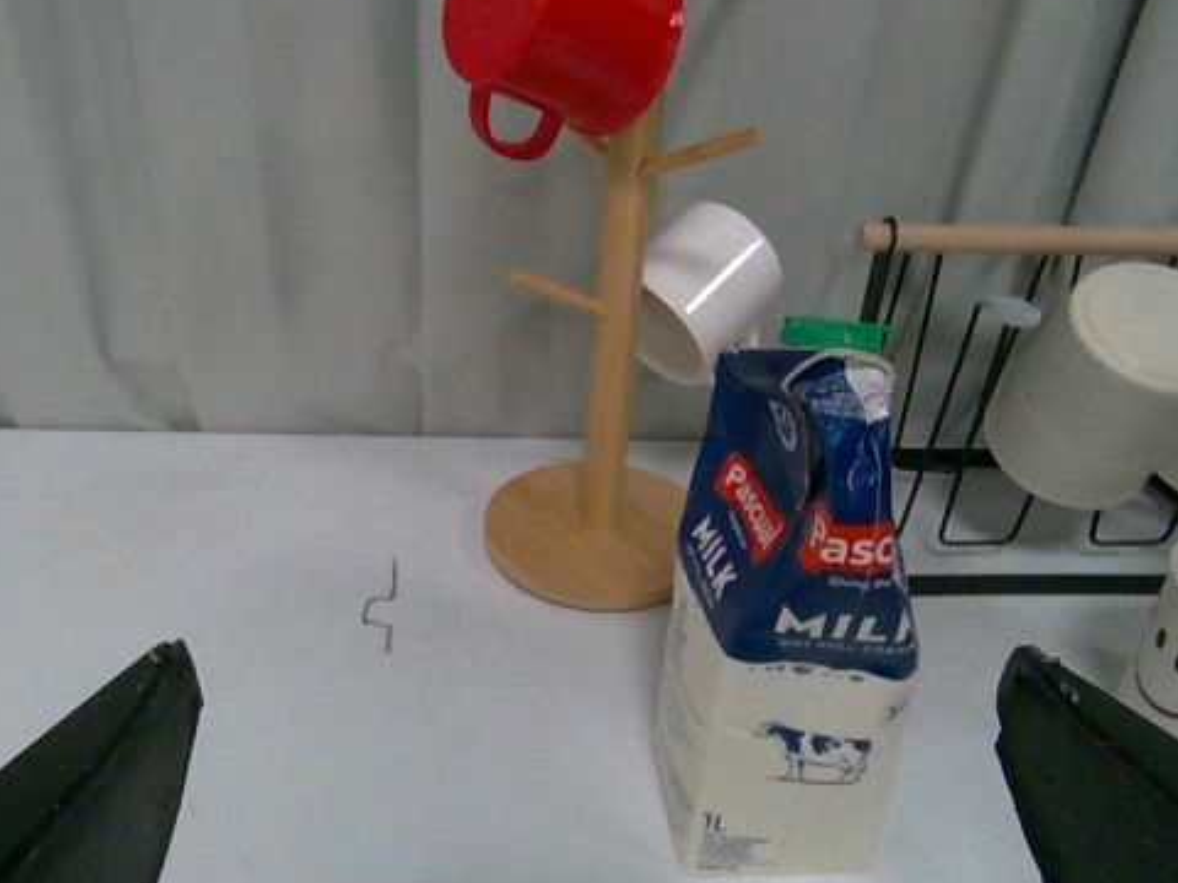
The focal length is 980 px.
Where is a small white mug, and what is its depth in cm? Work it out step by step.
Position in the image: (712, 271)
Edges: (666, 375), (737, 211)
Apparent span = √((737 - 666)² + (375 - 211)²) = 179 px
Real span ≈ 8.9 cm
Depth = focal length × real span / apparent span = 980 × 8.9 / 179 = 48.7 cm
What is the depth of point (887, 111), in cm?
50.6
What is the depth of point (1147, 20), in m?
0.474
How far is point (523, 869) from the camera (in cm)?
36.4
